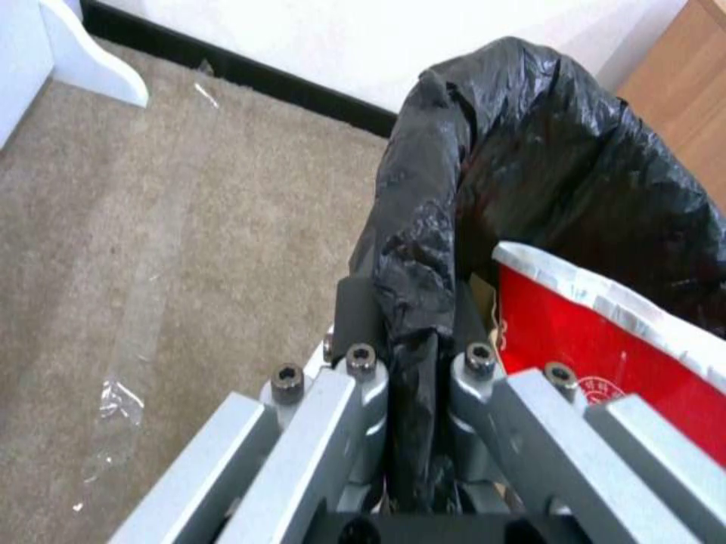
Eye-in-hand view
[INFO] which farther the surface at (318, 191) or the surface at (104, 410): The surface at (318, 191).
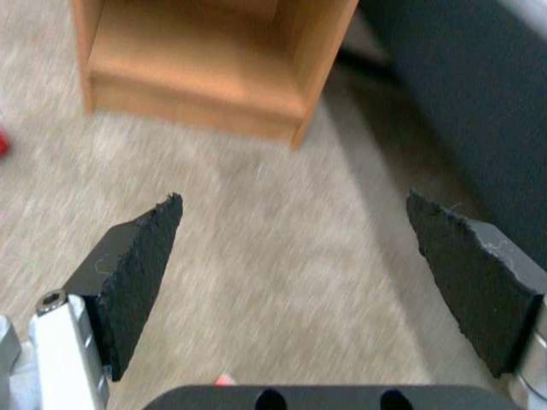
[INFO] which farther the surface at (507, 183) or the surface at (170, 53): The surface at (170, 53).
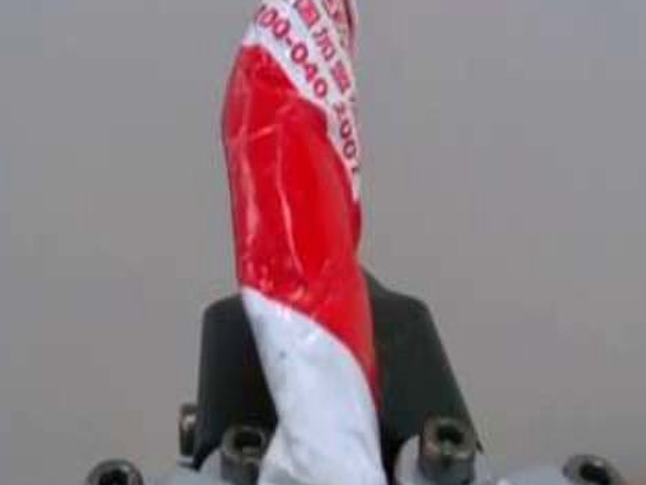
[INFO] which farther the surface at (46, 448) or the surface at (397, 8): The surface at (46, 448).
